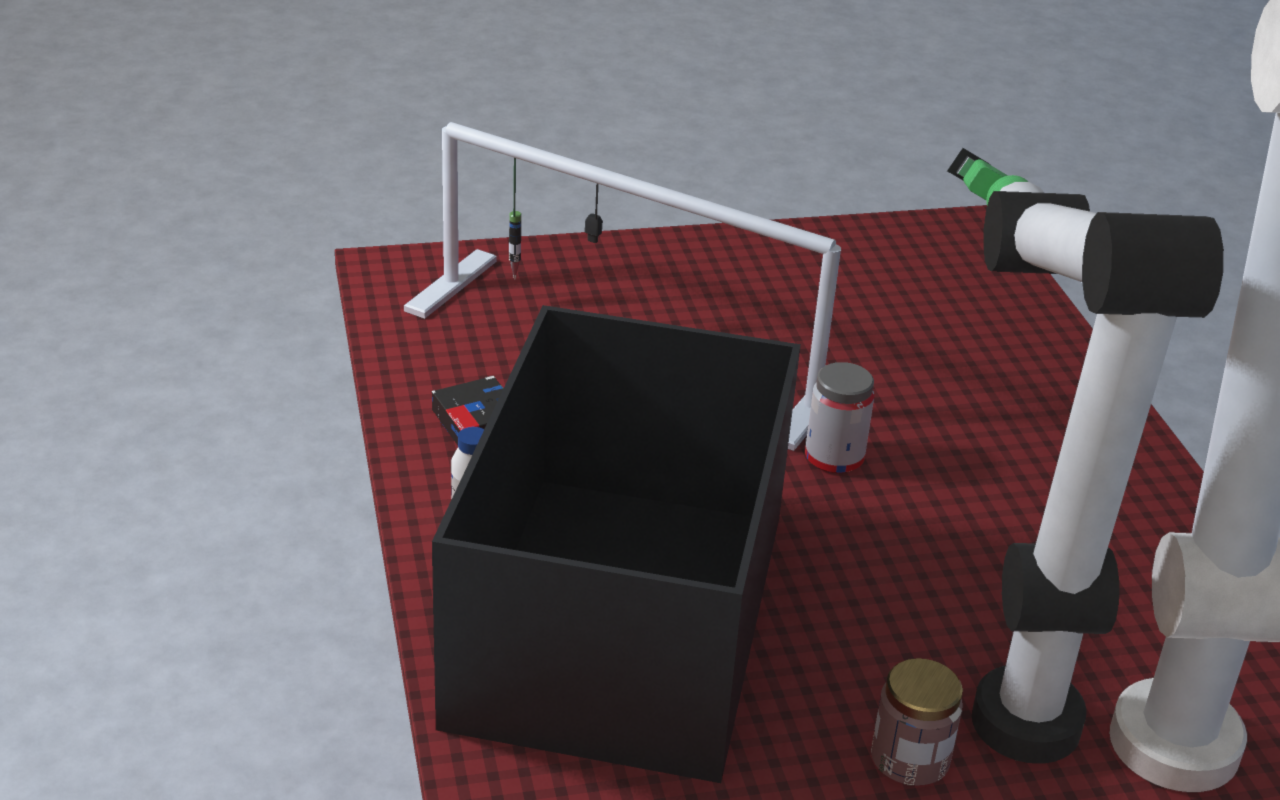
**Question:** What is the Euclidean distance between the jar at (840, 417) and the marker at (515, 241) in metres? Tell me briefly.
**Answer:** Close to 0.48 m.

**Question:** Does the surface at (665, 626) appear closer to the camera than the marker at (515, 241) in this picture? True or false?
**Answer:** True.

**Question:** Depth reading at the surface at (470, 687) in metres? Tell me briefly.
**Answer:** It's about 1.56 m away.

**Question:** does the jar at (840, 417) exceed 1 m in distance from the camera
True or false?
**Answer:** True.

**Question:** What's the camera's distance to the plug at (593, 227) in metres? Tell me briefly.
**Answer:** Roughly 2.05 m from the viewpoint.

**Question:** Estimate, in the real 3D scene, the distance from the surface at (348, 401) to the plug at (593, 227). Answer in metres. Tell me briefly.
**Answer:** The distance is about 1.55 m.

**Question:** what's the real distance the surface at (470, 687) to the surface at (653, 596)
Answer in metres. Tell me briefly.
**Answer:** 0.21 m or so.

